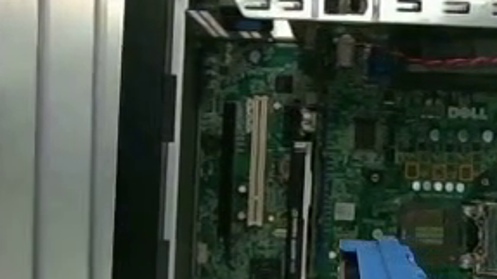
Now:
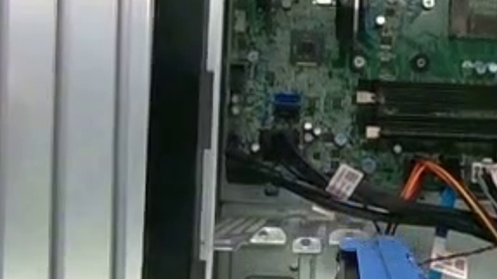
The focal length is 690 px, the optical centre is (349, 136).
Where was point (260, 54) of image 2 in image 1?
out of view
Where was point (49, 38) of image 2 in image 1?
[26, 258]
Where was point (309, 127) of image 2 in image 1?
out of view
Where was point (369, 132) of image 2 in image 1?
out of view
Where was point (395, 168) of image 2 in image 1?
out of view
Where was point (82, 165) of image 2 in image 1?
out of view
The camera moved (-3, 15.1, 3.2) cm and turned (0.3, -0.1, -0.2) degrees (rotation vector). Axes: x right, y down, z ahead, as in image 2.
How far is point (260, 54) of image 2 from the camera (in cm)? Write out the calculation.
Same point in image 1: out of view, so can't triangulate
Estimated depth ~ 42.8 cm
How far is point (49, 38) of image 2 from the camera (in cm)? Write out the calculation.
Same point in image 1: (26, 258)
Lens distortion: small
Without the rotation = (26, 258) rotated by (-0.3, 0.1, 0.2) degrees = (27, 261)
Disparity in y = 261 - 38 = 223 px
Pixels from centre = 261 - 136 = 125 px
Depth = (focal length * move down - pixels from centre * move ahead) / disparity = (690 * 15.1 - 125 * 3.2) / 223 = (10419 - 400) / 223 = 10019 / 223 = 44.9 cm
